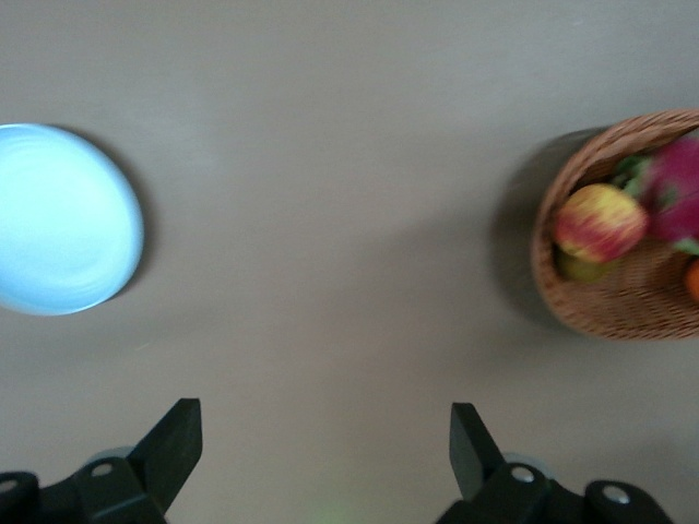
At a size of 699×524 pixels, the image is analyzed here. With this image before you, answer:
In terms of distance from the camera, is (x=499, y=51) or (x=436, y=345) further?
(x=436, y=345)

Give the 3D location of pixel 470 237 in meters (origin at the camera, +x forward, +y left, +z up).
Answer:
(0.493, -0.137, 0.034)

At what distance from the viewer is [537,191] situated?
19.01 inches

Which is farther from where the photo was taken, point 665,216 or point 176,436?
point 665,216

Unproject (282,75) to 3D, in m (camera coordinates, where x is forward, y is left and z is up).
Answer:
(0.432, 0.072, 0.196)

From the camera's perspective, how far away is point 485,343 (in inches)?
21.01

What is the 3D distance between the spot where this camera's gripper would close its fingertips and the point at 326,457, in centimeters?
44.9

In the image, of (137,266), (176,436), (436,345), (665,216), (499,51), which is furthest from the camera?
(436,345)

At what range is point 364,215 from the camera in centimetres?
47.8

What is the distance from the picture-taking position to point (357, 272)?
1.631ft

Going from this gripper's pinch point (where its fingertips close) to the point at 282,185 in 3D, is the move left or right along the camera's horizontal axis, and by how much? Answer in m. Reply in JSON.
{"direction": "left", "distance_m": 0.067}

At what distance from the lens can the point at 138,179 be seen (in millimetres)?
452

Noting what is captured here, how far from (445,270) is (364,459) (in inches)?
11.11

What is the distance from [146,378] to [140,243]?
178 mm

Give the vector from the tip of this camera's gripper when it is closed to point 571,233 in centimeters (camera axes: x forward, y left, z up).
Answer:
(23.3, -21.7, 9.4)

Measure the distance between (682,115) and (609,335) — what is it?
23.5 centimetres

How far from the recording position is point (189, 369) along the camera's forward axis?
519mm

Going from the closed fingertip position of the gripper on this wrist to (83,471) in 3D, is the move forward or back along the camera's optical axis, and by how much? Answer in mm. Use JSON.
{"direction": "back", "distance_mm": 60}

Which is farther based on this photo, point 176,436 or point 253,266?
point 253,266

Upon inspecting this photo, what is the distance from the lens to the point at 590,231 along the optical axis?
1.261 feet

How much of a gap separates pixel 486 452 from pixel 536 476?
16mm

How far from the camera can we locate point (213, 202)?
1.522ft

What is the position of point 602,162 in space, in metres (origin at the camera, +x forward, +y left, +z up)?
(0.452, -0.269, 0.113)

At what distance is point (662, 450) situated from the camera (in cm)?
59.7

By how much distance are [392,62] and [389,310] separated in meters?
0.275

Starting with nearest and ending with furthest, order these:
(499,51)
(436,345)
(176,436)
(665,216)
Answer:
1. (176,436)
2. (665,216)
3. (499,51)
4. (436,345)

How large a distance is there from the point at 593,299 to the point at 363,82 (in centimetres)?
36.0
